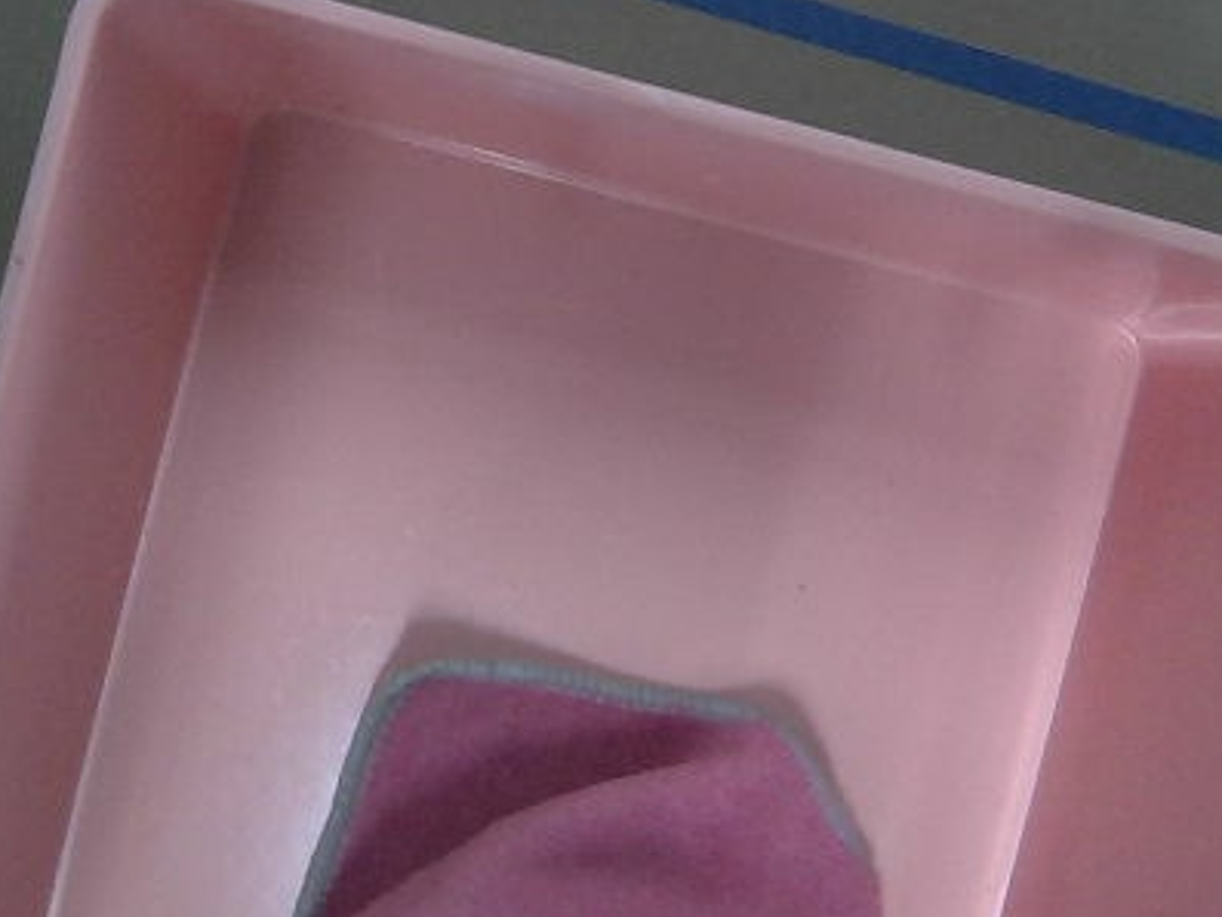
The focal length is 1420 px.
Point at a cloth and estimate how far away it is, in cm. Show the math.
Location: (567, 860)
Endpoints: (315, 856), (866, 856)
Span in the image = 866 - 315 = 551 px
Real span ≈ 12.9 cm
Distance from the camera = focal length · real span / span in the image = 1420 · 12.9 / 551 = 33.2 cm
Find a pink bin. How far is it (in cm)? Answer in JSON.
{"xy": [410, 336], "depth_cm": 33.3}
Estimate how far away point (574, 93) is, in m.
0.242
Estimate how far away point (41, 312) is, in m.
0.241
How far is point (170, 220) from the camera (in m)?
0.296
